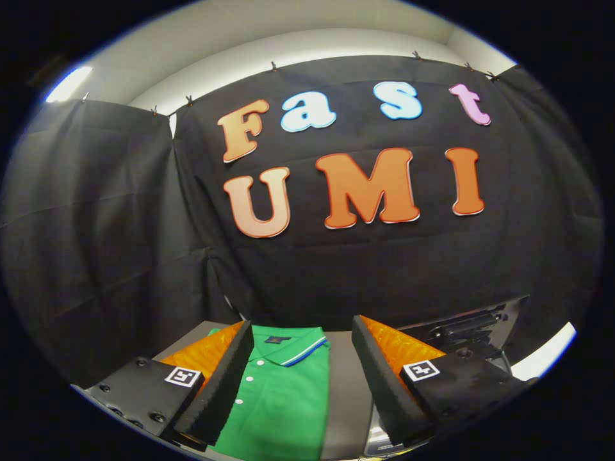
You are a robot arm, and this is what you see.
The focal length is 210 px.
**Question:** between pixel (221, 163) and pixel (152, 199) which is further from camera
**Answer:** Pixel (221, 163)

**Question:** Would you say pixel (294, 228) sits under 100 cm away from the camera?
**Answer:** Yes

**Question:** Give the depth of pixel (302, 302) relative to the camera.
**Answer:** 93.5 cm

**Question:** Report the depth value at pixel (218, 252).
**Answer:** 97.4 cm

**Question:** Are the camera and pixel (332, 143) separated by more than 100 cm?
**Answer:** No

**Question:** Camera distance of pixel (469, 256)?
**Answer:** 69.1 cm

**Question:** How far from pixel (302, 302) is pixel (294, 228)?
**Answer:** 41.1 cm

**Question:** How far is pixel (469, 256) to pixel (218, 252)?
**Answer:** 120.2 cm

